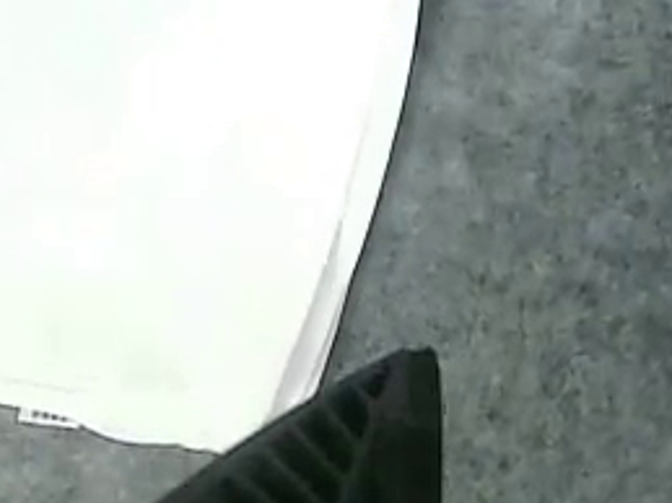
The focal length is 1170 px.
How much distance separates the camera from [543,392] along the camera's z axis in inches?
11.26

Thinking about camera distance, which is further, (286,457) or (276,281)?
(276,281)

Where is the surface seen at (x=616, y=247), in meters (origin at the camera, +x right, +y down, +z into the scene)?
(0.069, -0.001, 0.282)

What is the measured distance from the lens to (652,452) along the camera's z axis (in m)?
0.29

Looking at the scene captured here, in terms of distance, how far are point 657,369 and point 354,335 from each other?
0.08 m

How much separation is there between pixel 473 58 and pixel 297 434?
0.585ft

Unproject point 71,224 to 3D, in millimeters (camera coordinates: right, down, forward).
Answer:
(-59, -6, 279)

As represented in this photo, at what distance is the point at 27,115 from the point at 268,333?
0.07 meters

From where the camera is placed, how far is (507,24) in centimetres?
27.8

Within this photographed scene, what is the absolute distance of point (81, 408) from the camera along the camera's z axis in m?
0.28

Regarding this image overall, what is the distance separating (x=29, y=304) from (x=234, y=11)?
8.1cm

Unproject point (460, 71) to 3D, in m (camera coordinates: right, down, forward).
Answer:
(0.030, -0.044, 0.280)

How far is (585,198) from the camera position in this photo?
0.924ft

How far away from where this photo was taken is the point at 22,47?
0.28m

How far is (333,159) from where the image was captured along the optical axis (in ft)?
0.91

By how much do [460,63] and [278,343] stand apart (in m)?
0.08

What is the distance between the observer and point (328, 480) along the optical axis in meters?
0.11

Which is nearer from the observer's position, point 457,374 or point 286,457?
point 286,457

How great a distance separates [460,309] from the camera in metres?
0.29

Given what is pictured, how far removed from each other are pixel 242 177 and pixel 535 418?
92 millimetres
